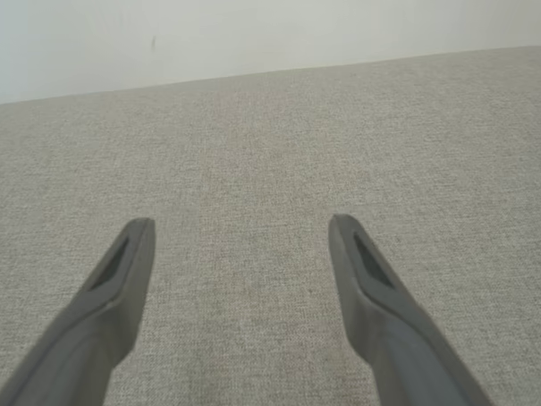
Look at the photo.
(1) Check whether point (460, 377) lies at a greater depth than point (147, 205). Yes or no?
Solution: no
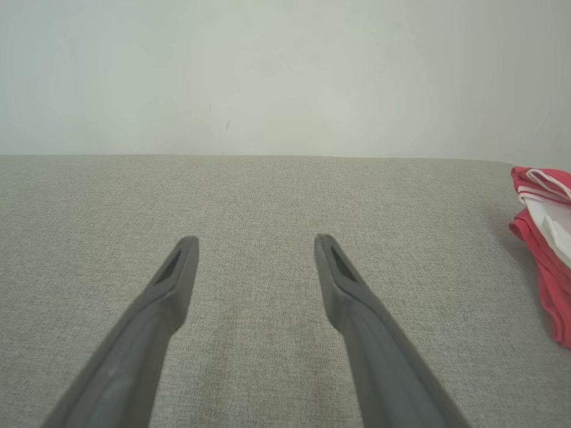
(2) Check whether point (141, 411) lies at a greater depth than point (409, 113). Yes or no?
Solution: no
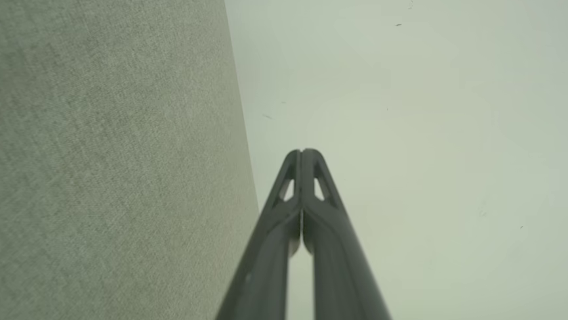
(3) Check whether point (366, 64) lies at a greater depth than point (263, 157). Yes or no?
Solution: no
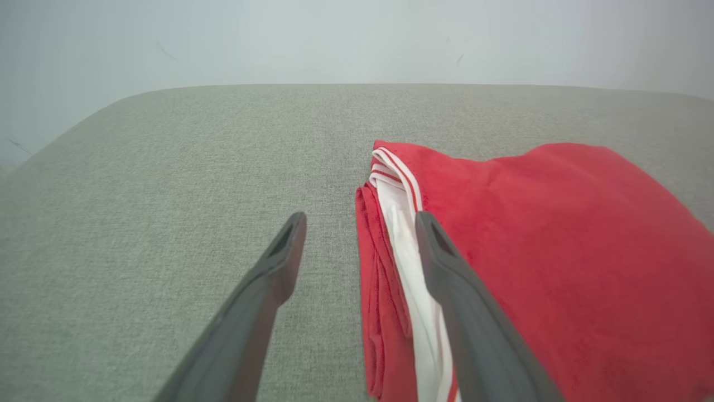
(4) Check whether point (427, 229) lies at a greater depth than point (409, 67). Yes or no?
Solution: no
